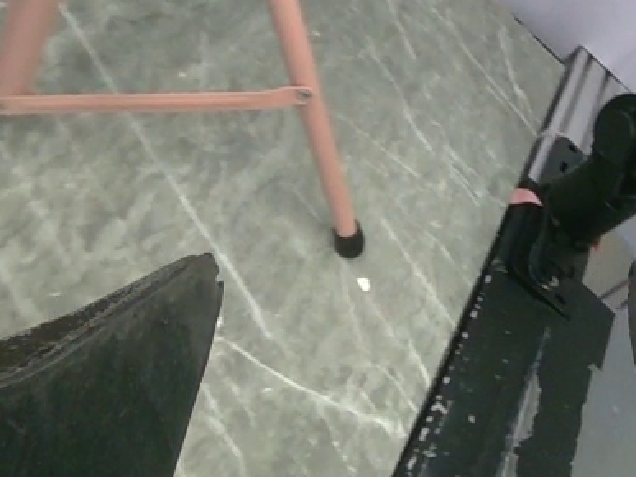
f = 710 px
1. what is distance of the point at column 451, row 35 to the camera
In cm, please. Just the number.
66.8
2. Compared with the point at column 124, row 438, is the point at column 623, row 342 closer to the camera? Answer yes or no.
No
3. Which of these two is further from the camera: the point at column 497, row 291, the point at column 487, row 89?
point at column 487, row 89
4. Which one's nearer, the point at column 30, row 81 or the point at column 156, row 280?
point at column 156, row 280
